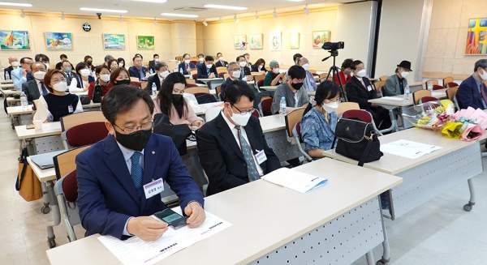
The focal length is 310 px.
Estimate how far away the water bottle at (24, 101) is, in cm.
519.1
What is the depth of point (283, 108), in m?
3.980
